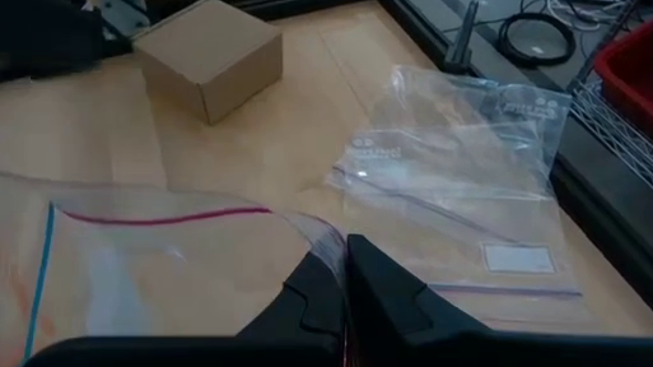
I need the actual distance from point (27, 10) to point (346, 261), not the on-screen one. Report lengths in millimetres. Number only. 127
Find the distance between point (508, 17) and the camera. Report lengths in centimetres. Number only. 183.3
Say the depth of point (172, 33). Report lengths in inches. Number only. 15.4
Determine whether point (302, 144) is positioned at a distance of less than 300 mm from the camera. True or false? False.
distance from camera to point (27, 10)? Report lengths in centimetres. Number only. 12.3
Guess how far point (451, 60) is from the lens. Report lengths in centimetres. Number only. 42.2
